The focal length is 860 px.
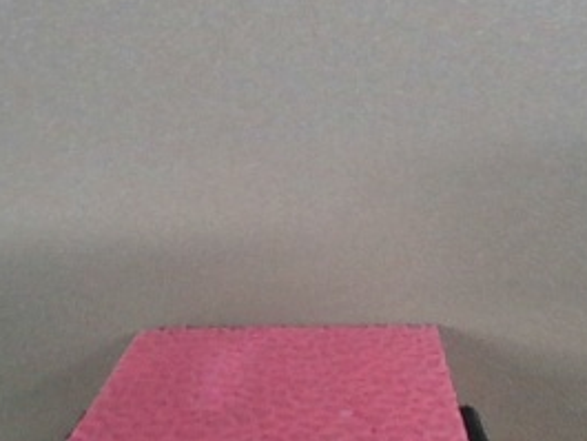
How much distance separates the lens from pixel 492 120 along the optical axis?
0.564 ft

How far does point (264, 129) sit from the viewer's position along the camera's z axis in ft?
0.576

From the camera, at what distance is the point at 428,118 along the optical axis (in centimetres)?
17.3

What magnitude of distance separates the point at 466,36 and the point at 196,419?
0.090 metres

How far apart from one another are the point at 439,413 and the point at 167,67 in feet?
0.287

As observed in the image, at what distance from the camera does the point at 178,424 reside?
0.441 ft

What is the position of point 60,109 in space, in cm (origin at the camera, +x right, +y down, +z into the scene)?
(-4.8, -2.3, 17.9)

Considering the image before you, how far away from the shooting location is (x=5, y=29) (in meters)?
0.177

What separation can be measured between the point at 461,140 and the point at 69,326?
0.299 feet

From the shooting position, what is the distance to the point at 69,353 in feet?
0.617

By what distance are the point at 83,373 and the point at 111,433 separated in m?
0.060

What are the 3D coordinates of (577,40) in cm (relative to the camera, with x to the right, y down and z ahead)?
(5.7, -3.6, 16.8)

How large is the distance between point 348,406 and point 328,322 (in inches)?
1.71

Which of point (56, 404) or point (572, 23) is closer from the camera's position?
point (572, 23)

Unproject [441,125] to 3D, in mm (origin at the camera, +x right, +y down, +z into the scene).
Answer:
(30, -20, 173)

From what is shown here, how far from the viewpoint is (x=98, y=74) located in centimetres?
17.7

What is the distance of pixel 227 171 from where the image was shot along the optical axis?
0.178m

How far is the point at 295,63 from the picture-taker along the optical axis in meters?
0.173
